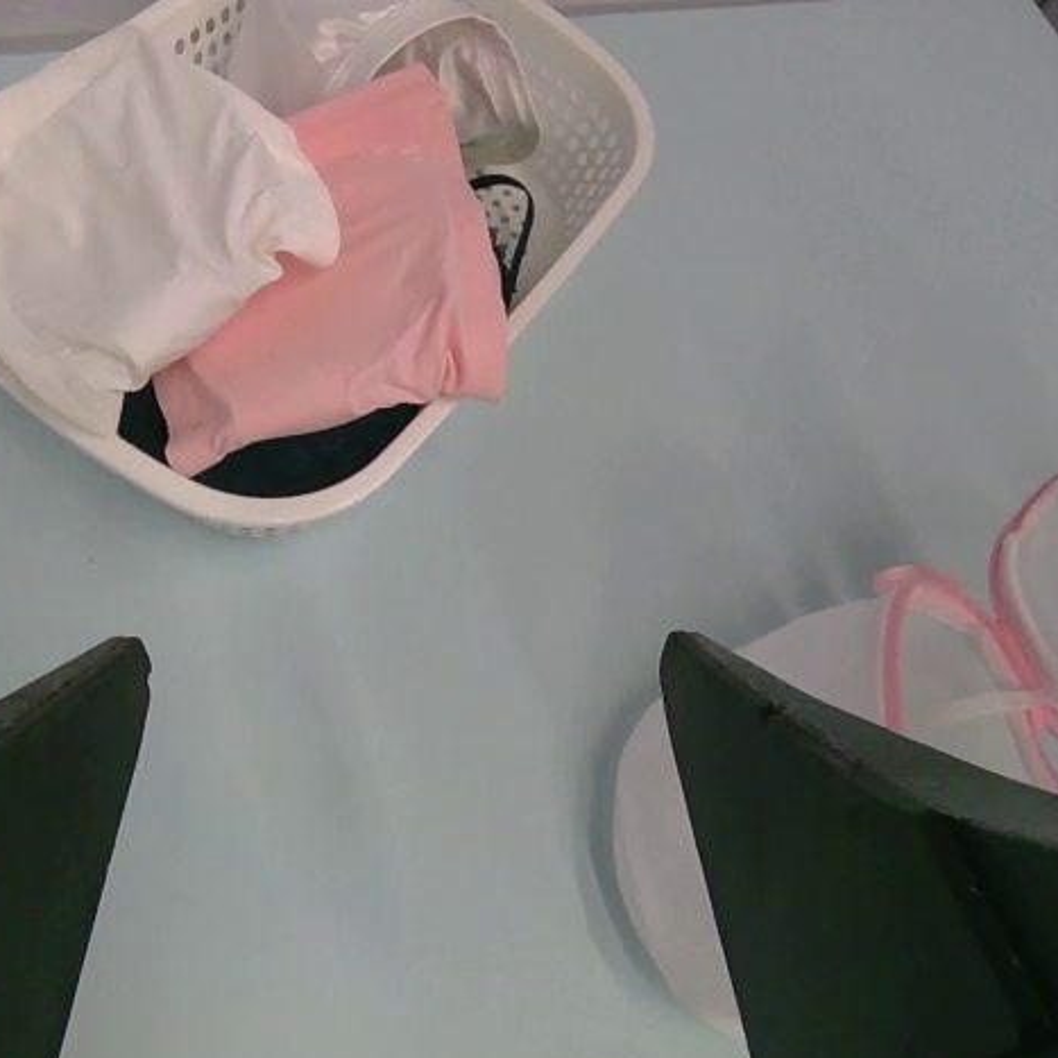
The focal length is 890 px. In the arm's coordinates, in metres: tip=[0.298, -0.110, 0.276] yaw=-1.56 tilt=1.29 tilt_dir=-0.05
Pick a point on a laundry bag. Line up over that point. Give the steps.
Laundry bag: at (977, 680)
Spot straight below the gripper: (303, 823)
Error right in the image ≈ 0.322 m
Error up in the image ≈ 0.065 m
Image right, in the arm's axes = (cos(yaw), sin(yaw)) = (cos(-1.56), sin(-1.56)) = (0.011, -1.000)
Image up, in the arm's axes = (-sin(yaw), cos(yaw)) = (1.000, 0.011)
Move = error right × image right + error up × image up = 0.322 × (0.011, -1.000) + 0.065 × (1.000, 0.011) = (0.069, -0.321) m
New position = tip + move = (0.298, -0.110) + (0.069, -0.321) = (0.367, -0.431) m
Distance to move = √(0.069² + (-0.321)²) = 0.328 m
Already lined up (within 0.02 m)? 0.328 ≥ 0.02, so no
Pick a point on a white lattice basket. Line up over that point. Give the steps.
White lattice basket: at (590, 164)
Spot straight below the gripper: (303, 823)
Error right in the image ≈ 0.139 m
Error up in the image ≈ 0.343 m
Image right, in the arm's axes = (cos(yaw), sin(yaw)) = (cos(-1.56), sin(-1.56)) = (0.011, -1.000)
Image up, in the arm's axes = (-sin(yaw), cos(yaw)) = (1.000, 0.011)
Move = error right × image right + error up × image up = 0.139 × (0.011, -1.000) + 0.343 × (1.000, 0.011) = (0.345, -0.135) m
New position = tip + move = (0.298, -0.110) + (0.345, -0.135) = (0.643, -0.245) m
Distance to move = √(0.345² + (-0.135)²) = 0.370 m
Already lined up (within 0.02 m)? 0.370 ≥ 0.02, so no
